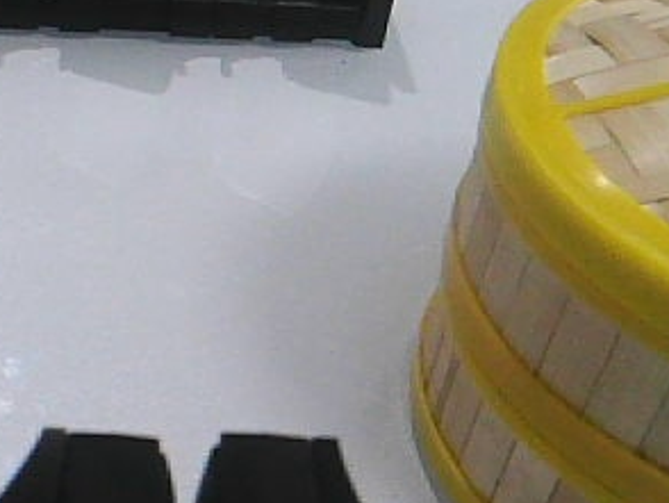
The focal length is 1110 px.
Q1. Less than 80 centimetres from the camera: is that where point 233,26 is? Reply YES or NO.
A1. YES

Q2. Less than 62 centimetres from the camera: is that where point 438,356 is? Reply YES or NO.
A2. YES

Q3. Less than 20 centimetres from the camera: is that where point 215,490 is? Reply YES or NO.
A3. YES

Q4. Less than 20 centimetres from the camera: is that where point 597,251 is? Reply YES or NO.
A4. NO

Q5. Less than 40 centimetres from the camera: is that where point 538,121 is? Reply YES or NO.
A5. YES

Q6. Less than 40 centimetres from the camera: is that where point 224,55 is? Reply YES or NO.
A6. NO

